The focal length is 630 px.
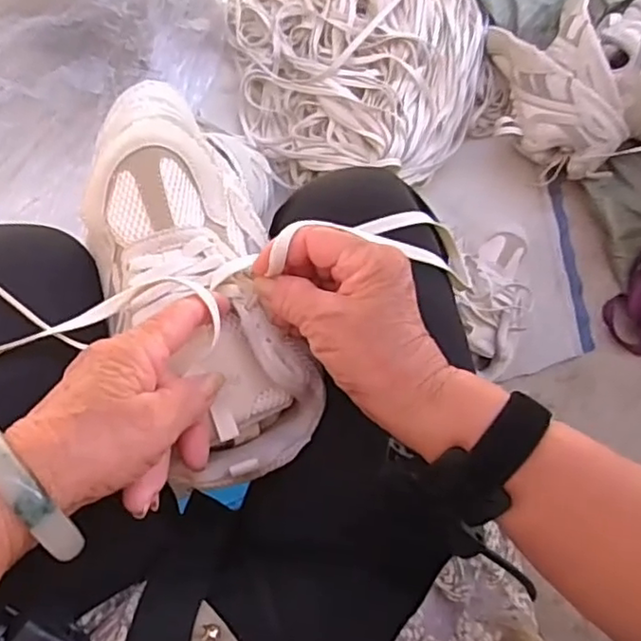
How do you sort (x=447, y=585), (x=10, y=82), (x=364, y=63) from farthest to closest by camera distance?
(x=364, y=63) → (x=10, y=82) → (x=447, y=585)

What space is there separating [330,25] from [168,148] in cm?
52.2

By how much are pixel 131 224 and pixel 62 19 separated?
1.071 ft

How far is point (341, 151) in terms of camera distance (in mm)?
759

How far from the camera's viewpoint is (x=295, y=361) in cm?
34.6

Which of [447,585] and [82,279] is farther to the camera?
[82,279]

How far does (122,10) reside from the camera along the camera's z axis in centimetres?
59.3

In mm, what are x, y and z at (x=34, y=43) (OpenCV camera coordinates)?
(-257, -248, 556)

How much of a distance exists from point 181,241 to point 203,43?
18.18 inches

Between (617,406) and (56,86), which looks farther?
(617,406)

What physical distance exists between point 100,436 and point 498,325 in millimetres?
562

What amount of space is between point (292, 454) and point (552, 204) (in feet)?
2.174

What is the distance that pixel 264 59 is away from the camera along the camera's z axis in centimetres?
83.6

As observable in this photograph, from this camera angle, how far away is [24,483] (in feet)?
0.751

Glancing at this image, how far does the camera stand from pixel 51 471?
0.236 meters

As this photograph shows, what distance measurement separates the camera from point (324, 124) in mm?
776

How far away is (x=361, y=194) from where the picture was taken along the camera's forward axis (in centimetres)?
42.9

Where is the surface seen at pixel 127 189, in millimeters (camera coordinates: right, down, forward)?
(-110, -74, 352)

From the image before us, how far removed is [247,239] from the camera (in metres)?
0.382

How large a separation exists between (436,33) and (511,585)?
2.163 ft

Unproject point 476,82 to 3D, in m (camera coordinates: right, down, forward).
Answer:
(0.196, -0.304, 0.832)

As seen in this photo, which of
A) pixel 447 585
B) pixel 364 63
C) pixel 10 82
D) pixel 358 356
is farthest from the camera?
pixel 364 63

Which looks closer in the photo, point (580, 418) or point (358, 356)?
point (358, 356)
